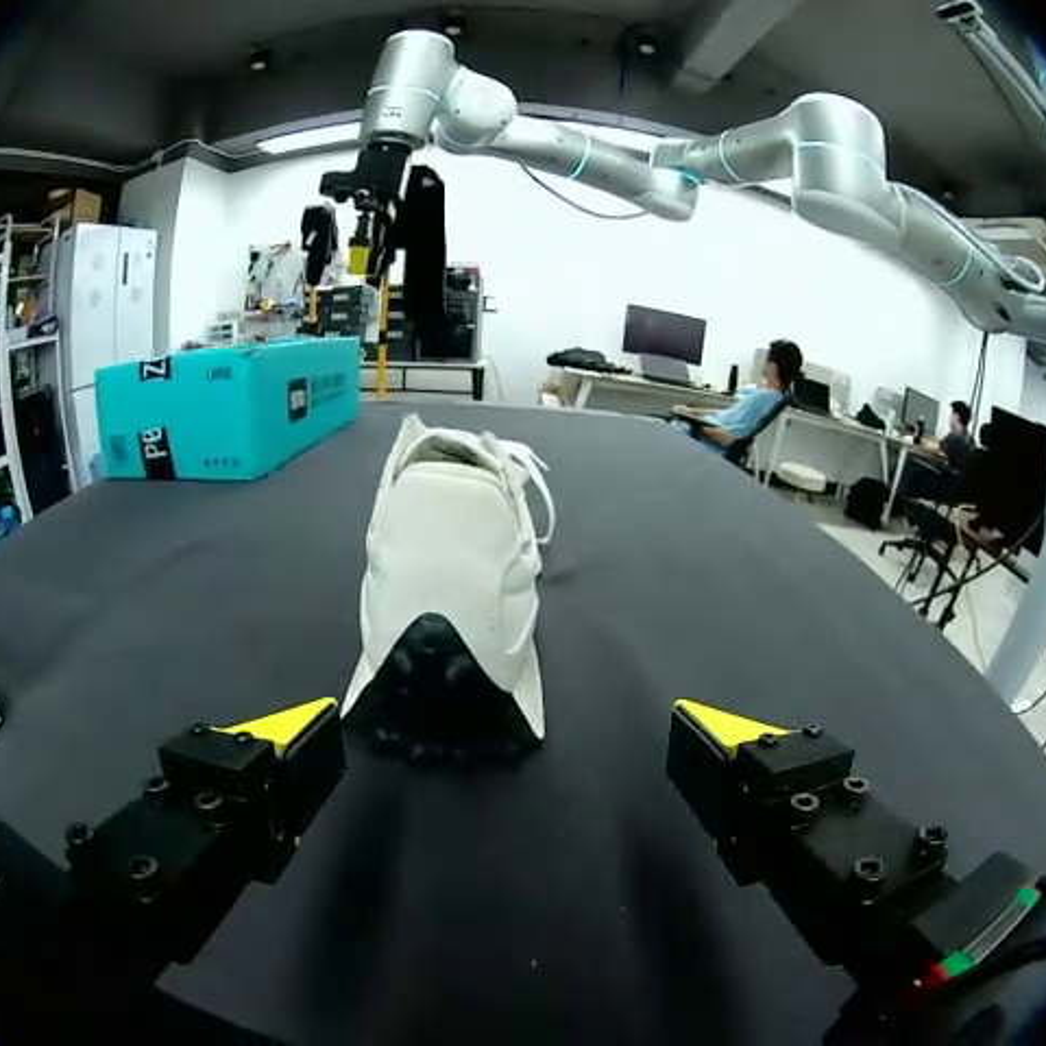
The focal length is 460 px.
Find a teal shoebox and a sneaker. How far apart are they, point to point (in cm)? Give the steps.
Teal shoebox: pixel (229, 412), depth ≈ 43.8 cm
Sneaker: pixel (447, 680), depth ≈ 15.2 cm
Gap across the image ≈ 34.7 cm
Depth gap = 43.8 − 15.2 = 28.6 cm
Distance = √(gap across the image² + depth gap²) = √(34.7² + 28.6²) = 45.0 cm
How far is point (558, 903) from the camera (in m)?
0.119
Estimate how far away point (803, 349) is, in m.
2.961
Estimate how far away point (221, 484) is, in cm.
46.2
